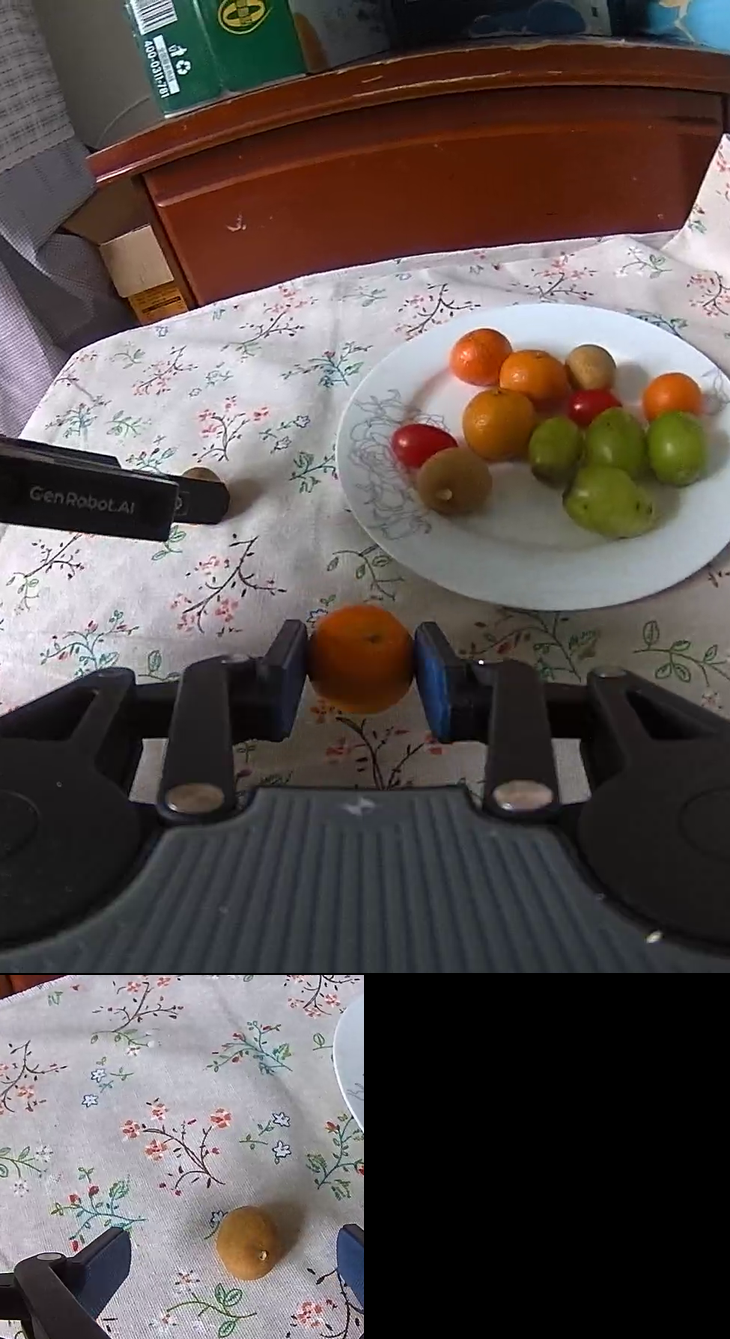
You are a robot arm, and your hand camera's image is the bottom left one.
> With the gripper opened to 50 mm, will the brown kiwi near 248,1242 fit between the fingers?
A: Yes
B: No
A
